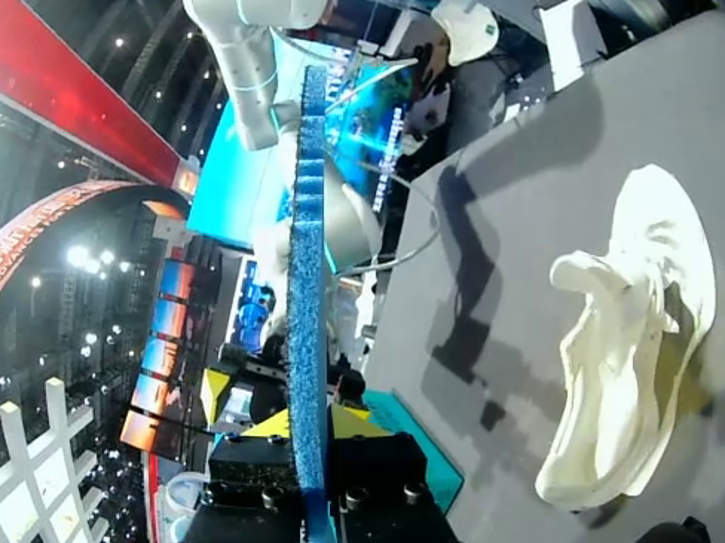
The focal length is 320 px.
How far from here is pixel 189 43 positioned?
4.633m

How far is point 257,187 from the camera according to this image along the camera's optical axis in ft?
6.792

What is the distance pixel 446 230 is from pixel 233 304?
643.5 cm

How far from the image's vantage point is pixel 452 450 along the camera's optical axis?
0.434 meters

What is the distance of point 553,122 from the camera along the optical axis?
381 mm

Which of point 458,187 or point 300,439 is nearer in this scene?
point 300,439

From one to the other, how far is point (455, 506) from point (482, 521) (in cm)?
6.9

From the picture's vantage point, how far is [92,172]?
3.767m

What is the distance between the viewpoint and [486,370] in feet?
1.419

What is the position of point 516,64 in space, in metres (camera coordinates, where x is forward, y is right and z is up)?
(1.627, 1.095, 1.428)

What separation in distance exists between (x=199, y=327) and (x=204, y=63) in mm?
6233

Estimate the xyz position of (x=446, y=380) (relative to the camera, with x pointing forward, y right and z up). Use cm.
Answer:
(52.7, 15.4, -19.3)

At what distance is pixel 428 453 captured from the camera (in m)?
0.449

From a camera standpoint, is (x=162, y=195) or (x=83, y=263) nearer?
(x=83, y=263)

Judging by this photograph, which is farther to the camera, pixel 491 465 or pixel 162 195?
pixel 162 195

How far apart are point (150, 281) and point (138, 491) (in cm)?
550.0

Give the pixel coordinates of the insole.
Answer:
(309, 307)

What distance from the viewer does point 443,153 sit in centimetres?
264.1
